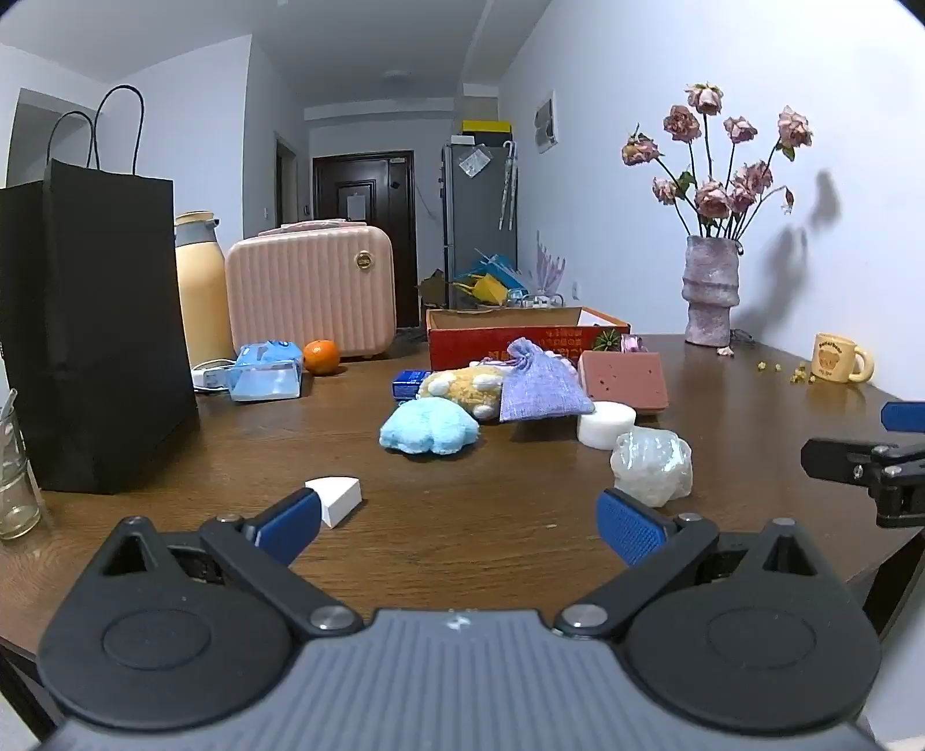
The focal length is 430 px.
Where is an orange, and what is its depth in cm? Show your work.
Position in the image: (319, 356)
Edges: (321, 339), (321, 375)
Size in pixels = 375 - 339 = 36 px
True size ≈ 5.7 cm
Depth = focal length * true size / size in pixels = 430 * 5.7 / 36 = 68.1 cm
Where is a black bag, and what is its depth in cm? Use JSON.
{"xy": [91, 324], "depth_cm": 29.9}
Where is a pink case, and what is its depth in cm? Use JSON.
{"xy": [300, 287], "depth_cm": 69.7}
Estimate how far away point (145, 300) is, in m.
0.40
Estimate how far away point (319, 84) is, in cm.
331.9
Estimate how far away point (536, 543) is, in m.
0.28
